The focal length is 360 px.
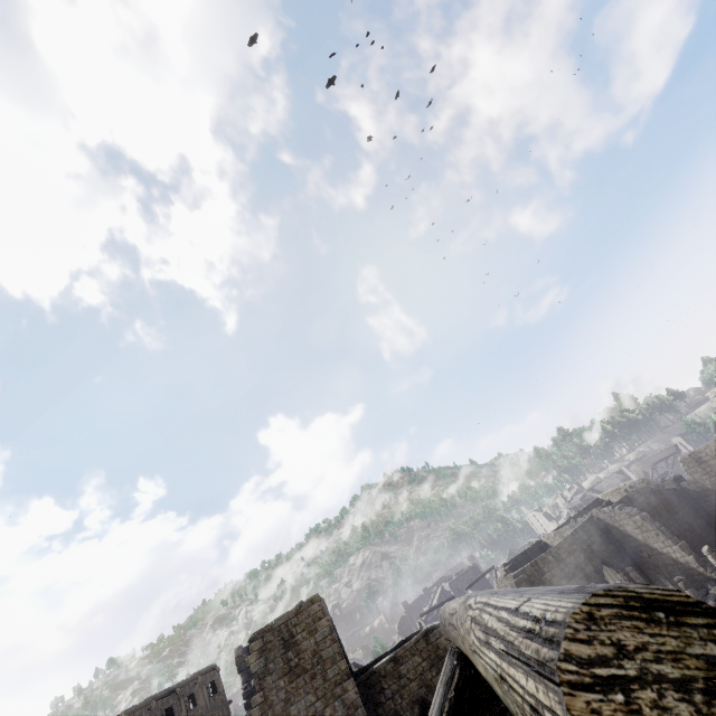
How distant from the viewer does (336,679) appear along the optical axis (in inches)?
731

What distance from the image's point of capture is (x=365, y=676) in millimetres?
19484

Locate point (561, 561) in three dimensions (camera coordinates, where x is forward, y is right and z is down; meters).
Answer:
(29.45, 16.71, 16.71)

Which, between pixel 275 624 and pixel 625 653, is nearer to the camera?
pixel 625 653

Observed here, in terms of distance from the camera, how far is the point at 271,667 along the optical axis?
1880 centimetres

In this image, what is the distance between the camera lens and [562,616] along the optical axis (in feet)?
2.60

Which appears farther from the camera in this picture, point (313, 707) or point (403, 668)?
point (403, 668)

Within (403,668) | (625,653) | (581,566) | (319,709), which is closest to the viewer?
(625,653)

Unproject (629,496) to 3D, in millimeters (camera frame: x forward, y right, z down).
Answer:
(33125, 25103, 12784)

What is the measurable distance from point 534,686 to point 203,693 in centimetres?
4042

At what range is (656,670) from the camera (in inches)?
27.6

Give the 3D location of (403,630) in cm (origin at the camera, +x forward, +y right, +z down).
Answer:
(6869, 869, 5227)

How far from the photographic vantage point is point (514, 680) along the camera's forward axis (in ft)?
3.45

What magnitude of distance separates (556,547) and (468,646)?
35.3 metres

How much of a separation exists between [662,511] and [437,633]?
26.0 m

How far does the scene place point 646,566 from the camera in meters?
28.8

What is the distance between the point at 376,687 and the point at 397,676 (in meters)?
1.26

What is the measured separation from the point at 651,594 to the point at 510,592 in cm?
80

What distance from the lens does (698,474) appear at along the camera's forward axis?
31984mm

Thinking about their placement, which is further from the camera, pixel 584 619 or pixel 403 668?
pixel 403 668

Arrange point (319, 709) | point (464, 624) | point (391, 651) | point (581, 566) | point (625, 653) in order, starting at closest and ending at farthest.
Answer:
point (625, 653)
point (464, 624)
point (319, 709)
point (391, 651)
point (581, 566)

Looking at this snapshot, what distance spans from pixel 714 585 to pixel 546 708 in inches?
1394

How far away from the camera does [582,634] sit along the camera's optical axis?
743 mm
